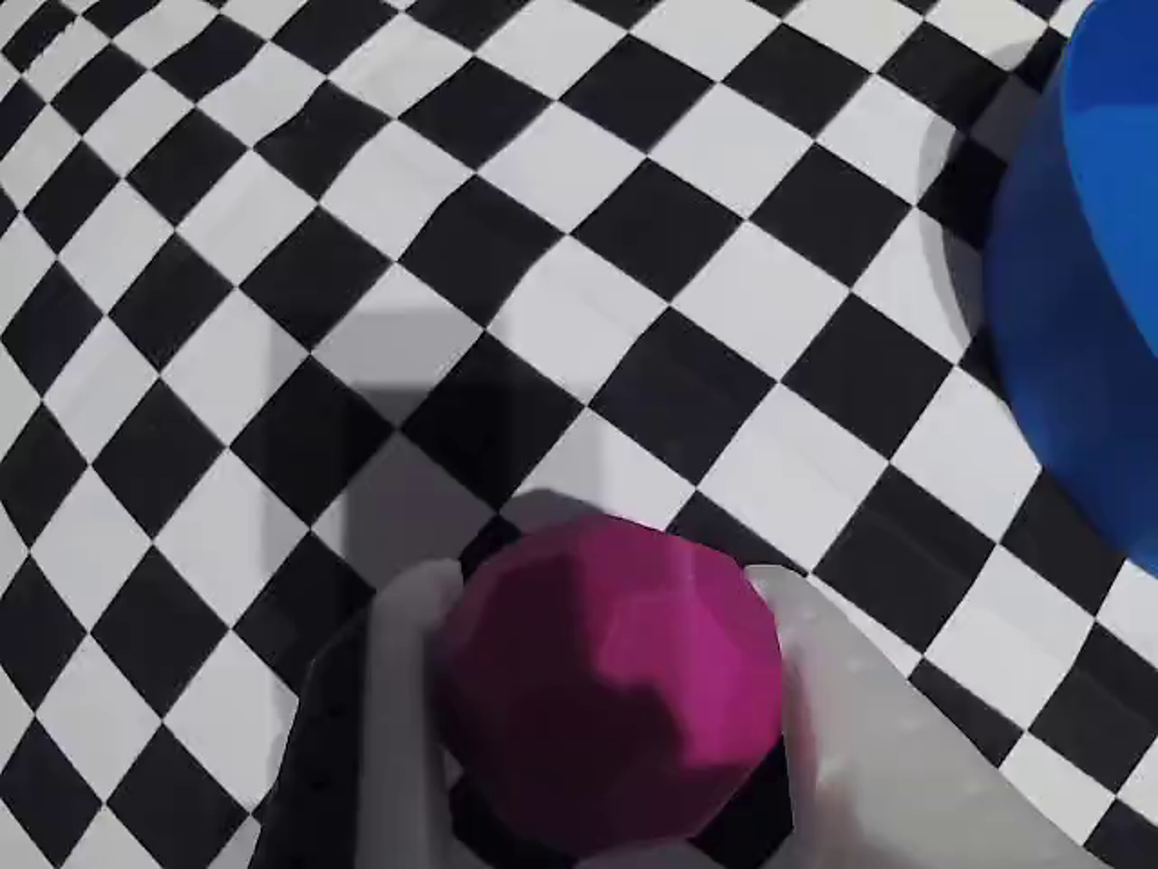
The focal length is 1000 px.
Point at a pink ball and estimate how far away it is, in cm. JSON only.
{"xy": [608, 650], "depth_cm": 8.4}
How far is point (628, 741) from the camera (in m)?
0.08
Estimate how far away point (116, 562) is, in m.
0.14
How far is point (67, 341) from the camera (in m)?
0.15
